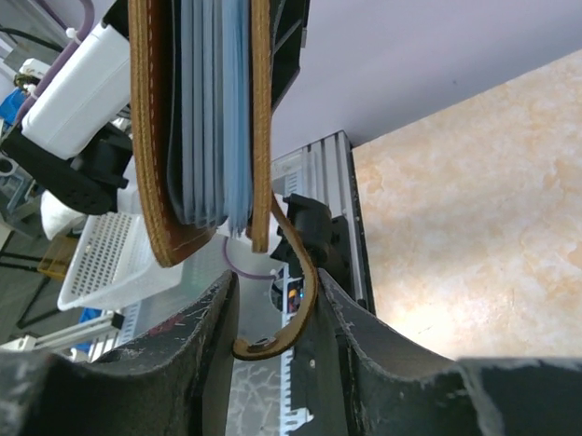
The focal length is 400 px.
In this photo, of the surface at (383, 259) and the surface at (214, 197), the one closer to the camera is the surface at (214, 197).
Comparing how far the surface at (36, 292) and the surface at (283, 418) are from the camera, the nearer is the surface at (283, 418).
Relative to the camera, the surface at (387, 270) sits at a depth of 56.0cm.
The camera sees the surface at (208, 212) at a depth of 8.0cm.
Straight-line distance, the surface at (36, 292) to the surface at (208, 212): 353.8cm.
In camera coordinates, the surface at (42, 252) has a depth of 307.6cm.
